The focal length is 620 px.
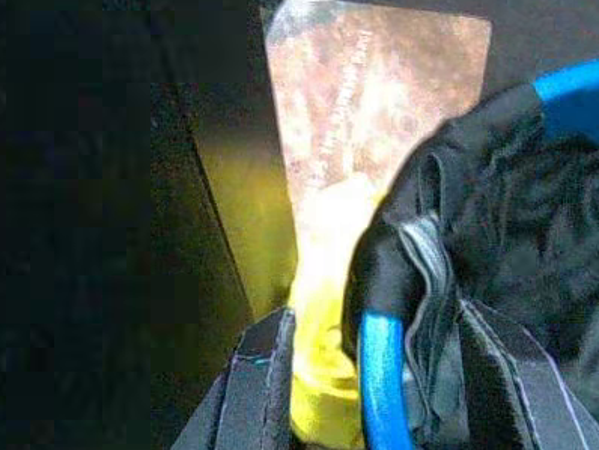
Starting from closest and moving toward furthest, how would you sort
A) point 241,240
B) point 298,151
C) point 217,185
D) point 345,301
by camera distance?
point 345,301, point 217,185, point 241,240, point 298,151

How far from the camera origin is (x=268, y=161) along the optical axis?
38.2 cm

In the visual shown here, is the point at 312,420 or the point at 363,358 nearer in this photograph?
the point at 363,358

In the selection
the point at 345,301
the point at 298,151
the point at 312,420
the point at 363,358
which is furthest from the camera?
the point at 298,151

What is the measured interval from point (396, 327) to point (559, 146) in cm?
14.2

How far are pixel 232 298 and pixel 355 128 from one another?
604 mm

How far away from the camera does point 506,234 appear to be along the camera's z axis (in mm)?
276

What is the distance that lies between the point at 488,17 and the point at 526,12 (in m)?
0.061

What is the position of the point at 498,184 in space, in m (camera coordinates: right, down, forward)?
(0.085, -0.017, 0.264)

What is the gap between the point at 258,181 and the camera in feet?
1.204

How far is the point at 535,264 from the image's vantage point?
27.1 centimetres

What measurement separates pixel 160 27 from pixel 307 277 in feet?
1.039

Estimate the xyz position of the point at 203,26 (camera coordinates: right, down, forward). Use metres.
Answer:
(-0.038, -0.078, 0.250)

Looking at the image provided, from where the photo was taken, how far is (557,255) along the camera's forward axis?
269 mm

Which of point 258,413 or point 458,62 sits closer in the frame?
point 258,413

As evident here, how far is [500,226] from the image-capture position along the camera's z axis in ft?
0.850

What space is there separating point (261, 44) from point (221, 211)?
8.9 centimetres

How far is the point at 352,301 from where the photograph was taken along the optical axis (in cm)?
24.3

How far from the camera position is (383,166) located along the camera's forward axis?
88.1 cm

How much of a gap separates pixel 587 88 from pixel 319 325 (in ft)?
0.837

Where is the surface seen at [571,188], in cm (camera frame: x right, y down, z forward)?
(12.8, -1.7, 29.2)

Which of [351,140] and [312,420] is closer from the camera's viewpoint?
[312,420]

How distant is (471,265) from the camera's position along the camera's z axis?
241 mm
